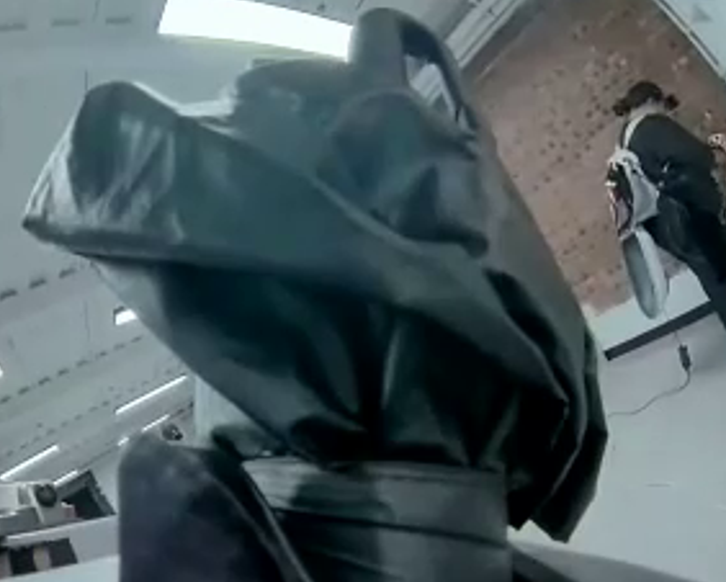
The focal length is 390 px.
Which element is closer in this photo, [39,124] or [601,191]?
[39,124]

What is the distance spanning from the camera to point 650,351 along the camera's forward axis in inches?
94.57

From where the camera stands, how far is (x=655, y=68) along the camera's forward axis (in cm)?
208.0

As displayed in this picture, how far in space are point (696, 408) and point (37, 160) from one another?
366.1cm

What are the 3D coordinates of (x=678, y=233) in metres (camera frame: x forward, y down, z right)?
(1.536, -0.317, 1.454)

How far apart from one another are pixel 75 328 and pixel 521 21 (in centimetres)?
459.8

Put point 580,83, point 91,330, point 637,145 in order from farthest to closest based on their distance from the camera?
1. point 91,330
2. point 580,83
3. point 637,145

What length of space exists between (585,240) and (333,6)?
2.33 m

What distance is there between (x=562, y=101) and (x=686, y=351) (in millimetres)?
1903

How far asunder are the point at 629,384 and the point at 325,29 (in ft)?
8.97

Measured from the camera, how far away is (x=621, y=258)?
2.58 meters

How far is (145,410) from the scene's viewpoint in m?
4.72

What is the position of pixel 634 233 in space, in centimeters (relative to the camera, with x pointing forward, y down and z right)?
(168.9, -31.9, 131.2)

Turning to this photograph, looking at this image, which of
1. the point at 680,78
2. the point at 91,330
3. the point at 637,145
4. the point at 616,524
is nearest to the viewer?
the point at 616,524

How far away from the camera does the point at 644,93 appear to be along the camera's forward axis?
170.6cm

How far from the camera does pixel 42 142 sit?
1.76 m

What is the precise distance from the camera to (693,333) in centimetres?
214.3

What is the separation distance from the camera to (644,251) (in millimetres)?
1656

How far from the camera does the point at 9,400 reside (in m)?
3.22

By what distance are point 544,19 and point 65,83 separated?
3.00 metres

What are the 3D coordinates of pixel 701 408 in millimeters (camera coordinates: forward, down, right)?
(1434, 497, 1604)

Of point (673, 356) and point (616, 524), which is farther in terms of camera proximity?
point (673, 356)

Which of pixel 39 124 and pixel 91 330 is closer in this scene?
pixel 39 124
